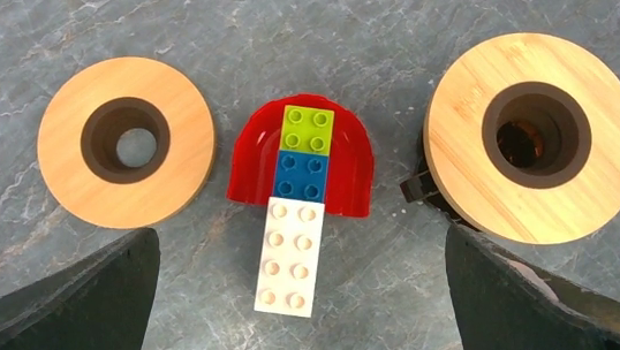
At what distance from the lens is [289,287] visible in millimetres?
273

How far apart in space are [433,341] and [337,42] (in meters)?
0.230

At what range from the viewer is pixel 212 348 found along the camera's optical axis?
0.341 meters

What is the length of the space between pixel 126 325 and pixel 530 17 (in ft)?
1.248

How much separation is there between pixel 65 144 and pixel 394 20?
25.7 centimetres

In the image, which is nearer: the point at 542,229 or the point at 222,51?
the point at 542,229

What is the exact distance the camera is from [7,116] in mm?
365

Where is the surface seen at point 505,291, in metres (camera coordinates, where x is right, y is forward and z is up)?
(0.041, 0.103, -0.024)

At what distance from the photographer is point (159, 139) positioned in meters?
0.341

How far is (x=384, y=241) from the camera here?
35.7 cm

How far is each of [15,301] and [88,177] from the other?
0.261m

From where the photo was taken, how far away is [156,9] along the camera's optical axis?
1.253 feet

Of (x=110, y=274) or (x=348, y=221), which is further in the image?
(x=348, y=221)

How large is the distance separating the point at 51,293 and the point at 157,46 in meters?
0.314

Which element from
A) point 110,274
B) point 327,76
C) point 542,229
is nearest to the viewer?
point 110,274

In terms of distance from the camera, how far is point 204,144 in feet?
1.113

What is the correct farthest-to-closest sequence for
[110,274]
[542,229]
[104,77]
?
[104,77], [542,229], [110,274]

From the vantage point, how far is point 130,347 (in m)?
0.124

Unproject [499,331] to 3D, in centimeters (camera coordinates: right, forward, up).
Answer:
(4.1, 10.7, -3.4)

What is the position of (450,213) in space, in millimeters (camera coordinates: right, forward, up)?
(99, 354, -27)

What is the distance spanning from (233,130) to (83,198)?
0.113 m

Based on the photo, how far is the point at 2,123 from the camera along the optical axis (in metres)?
0.364

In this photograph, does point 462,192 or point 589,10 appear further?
point 589,10
